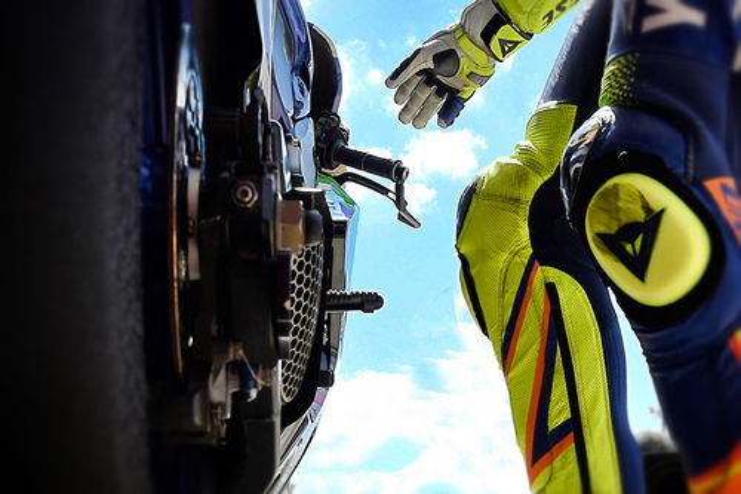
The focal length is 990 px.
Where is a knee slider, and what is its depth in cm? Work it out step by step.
Pixel: (640, 220)
Endpoints: (589, 120), (688, 313)
Span in the image = √((688 - 589)² + (313 - 120)²) = 217 px
Physical span ≈ 20.0 cm
Distance = focal length · physical span / span in the image = 990 · 20.0 / 217 = 91.2 cm
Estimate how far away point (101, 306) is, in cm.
70.0
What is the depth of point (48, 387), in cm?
69.8
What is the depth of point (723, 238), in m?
0.866
